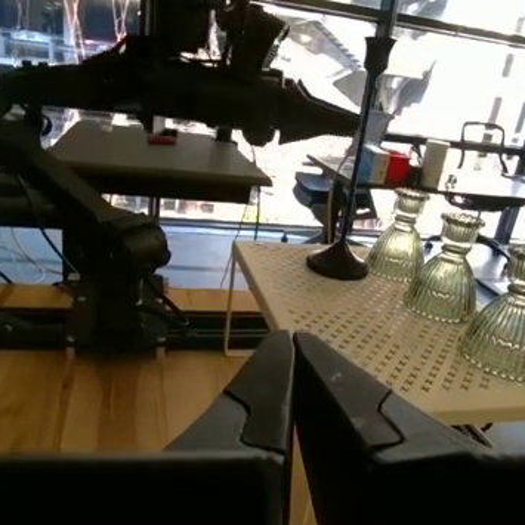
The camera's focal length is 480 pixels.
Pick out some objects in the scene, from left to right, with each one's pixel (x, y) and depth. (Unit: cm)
- black stand: [337, 261], 50.8 cm
- ribbed green glass: [398, 255], 51.5 cm
- red box: [400, 164], 223.3 cm
- ribbed green glass: [442, 290], 43.8 cm

